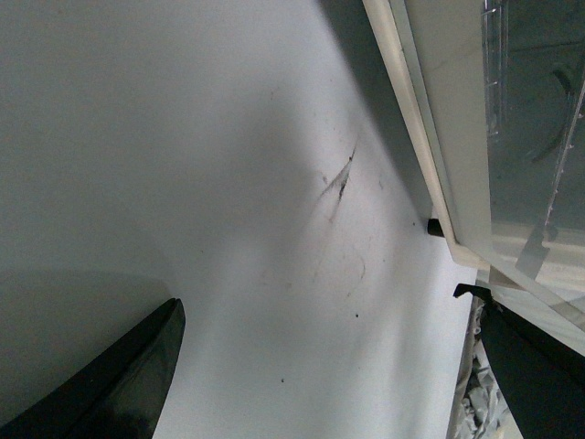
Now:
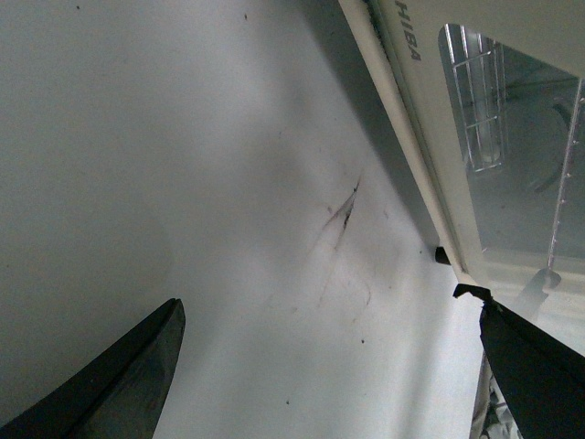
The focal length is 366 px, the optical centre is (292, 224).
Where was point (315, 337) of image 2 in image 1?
[310, 313]
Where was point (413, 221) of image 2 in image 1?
[407, 193]
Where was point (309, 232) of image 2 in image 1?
[304, 204]
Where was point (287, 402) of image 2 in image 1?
[282, 381]
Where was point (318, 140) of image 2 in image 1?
[313, 103]
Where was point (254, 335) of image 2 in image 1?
[248, 313]
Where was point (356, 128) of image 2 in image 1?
[353, 92]
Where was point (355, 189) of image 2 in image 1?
[350, 158]
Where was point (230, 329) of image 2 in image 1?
[222, 308]
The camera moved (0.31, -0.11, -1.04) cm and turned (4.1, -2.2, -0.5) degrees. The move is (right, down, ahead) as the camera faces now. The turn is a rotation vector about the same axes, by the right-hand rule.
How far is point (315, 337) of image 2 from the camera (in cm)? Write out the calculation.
In image 1: (310, 313)
Lens distortion: small
Corrected for the turn = (310, 313) rotated by (-4.1, 2.2, 0.5) degrees = (324, 342)
Shift in x = 324 - 315 = 9 px, too small to triangulate
Estimated depth ≈ 17.2 cm
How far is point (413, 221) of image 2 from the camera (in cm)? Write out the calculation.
In image 1: (407, 193)
Lens distortion: small
Corrected for the turn = (407, 193) rotated by (-4.1, 2.2, 0.5) degrees = (422, 220)
Shift in x = 422 - 413 = 9 px, too small to triangulate
Estimated depth ≈ 27.7 cm
